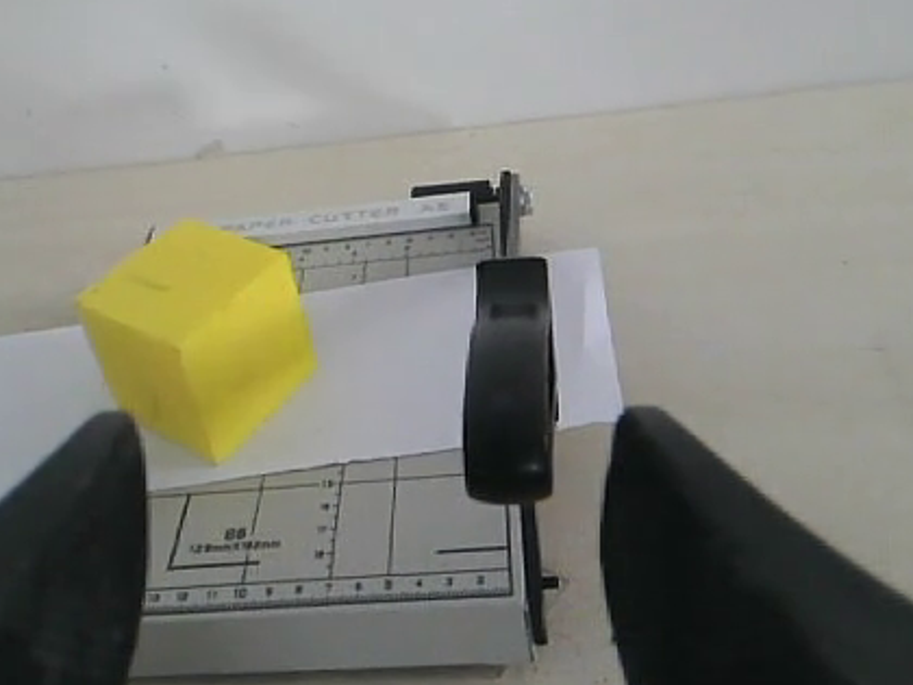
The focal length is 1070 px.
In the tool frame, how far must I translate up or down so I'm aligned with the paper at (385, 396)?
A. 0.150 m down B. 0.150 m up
A. 0.150 m down
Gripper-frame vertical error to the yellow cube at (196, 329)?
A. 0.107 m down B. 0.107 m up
A. 0.107 m down
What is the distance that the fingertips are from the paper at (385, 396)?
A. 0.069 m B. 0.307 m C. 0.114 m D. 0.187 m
B. 0.307 m
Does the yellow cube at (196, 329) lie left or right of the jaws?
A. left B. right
A. left
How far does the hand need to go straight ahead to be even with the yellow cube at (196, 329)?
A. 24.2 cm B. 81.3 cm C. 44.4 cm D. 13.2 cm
A. 24.2 cm
